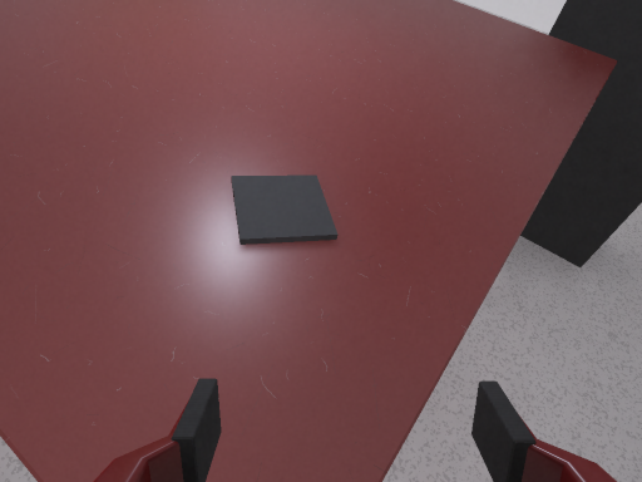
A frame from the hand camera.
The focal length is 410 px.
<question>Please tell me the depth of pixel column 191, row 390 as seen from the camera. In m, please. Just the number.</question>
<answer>0.254</answer>
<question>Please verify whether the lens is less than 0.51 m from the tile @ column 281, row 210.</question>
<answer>Yes.</answer>
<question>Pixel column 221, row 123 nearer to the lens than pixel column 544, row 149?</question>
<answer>Yes.</answer>
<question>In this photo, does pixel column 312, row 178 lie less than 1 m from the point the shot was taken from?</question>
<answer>Yes.</answer>
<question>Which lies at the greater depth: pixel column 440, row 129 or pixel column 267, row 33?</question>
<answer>pixel column 267, row 33</answer>
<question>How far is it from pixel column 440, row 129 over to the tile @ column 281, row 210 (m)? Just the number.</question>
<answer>0.286</answer>
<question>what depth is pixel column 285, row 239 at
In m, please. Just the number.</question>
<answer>0.352</answer>
